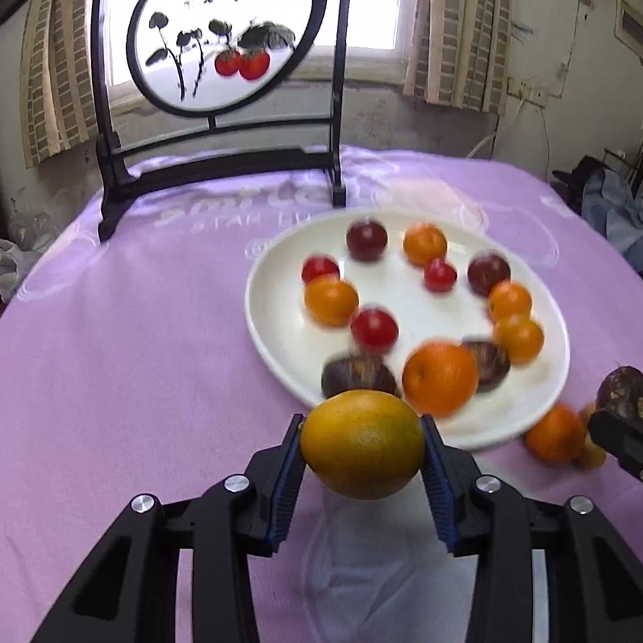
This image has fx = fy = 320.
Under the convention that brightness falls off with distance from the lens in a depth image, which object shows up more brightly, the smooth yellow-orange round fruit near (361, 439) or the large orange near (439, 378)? the smooth yellow-orange round fruit
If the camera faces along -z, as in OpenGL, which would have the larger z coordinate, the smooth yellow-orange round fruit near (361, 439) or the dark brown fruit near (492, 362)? the smooth yellow-orange round fruit
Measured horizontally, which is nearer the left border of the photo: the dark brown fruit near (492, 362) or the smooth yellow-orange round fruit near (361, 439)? the smooth yellow-orange round fruit
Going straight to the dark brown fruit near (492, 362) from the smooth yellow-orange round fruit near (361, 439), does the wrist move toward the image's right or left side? right
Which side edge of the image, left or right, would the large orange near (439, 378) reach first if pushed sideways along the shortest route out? right
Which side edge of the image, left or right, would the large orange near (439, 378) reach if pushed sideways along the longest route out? left
